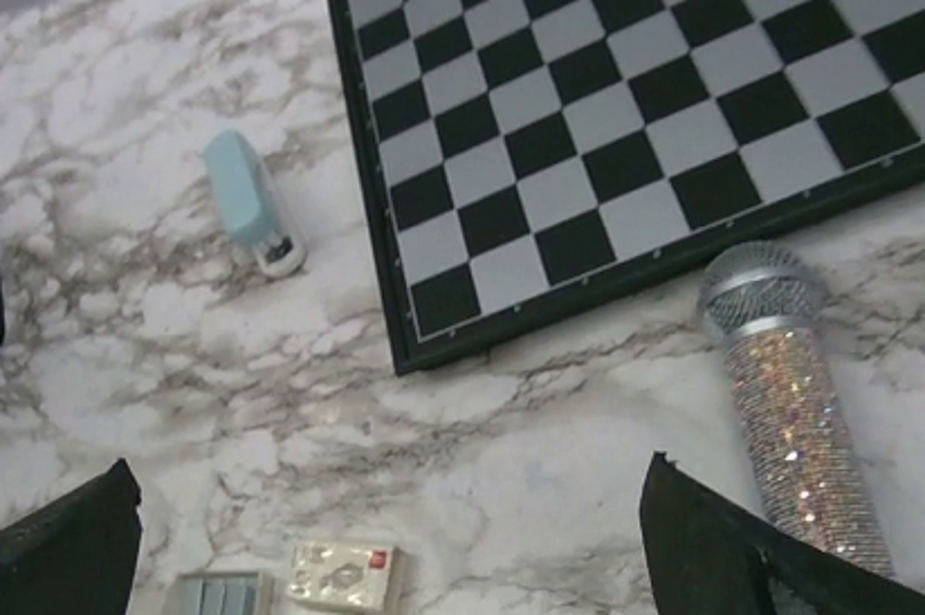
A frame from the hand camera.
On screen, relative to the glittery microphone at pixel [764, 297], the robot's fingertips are lower.
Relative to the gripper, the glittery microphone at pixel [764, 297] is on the right.
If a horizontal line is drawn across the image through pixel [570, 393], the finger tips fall below it.
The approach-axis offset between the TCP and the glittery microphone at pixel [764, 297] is 0.175 m.
